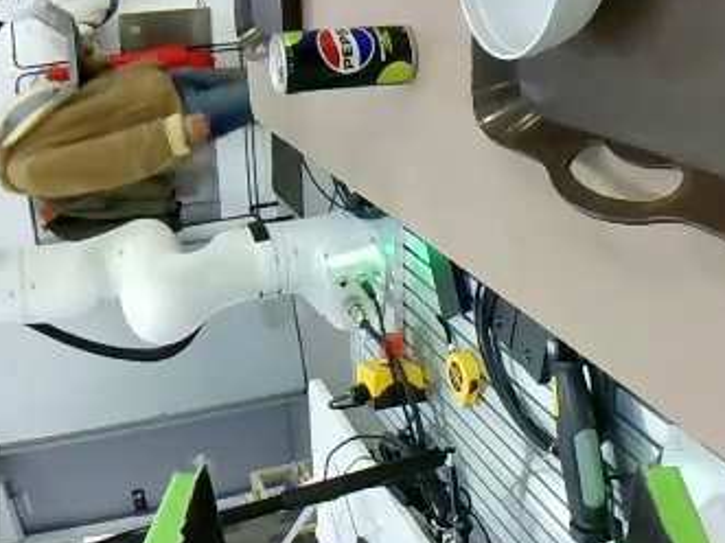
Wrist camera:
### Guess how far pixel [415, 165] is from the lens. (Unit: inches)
around 26.9 inches

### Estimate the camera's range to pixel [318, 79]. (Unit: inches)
around 24.8 inches

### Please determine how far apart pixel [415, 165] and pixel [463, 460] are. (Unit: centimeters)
around 51.2 centimeters

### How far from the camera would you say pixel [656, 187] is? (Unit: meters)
around 0.377 meters

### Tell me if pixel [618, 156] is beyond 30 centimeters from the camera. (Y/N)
Y

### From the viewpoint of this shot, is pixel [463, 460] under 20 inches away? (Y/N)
N

